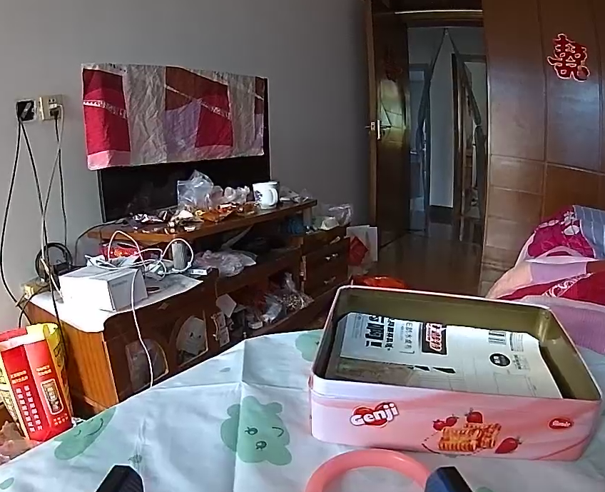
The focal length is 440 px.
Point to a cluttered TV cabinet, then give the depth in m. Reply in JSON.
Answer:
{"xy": [192, 284], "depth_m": 1.195}

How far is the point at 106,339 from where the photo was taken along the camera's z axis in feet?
3.324

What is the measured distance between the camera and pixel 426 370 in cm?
33.3

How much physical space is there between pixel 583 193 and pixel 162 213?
2.575 m

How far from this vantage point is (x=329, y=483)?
22.0 cm

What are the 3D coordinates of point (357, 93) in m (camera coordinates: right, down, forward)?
(0.393, -1.118, 3.039)

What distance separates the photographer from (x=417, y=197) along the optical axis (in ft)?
13.339

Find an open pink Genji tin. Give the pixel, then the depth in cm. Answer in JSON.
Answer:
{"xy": [449, 427], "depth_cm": 23.8}

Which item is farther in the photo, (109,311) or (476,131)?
(476,131)

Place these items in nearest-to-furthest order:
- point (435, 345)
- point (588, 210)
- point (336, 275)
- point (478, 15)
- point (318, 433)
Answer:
point (318, 433), point (435, 345), point (588, 210), point (336, 275), point (478, 15)

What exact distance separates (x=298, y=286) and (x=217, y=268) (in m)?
0.521

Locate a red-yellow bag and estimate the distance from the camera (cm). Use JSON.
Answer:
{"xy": [28, 384], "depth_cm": 101.3}

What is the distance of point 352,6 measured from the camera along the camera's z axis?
9.753ft

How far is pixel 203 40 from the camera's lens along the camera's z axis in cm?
180.3

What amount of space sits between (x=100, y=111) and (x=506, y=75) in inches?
101.03

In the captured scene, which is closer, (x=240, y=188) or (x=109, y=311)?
(x=109, y=311)

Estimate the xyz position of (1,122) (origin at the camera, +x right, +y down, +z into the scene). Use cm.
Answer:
(-91.6, -45.3, 110.9)

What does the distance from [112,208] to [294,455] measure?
1.313 metres

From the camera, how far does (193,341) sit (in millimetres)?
1326

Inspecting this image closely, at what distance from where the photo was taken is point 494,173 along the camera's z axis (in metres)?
2.857
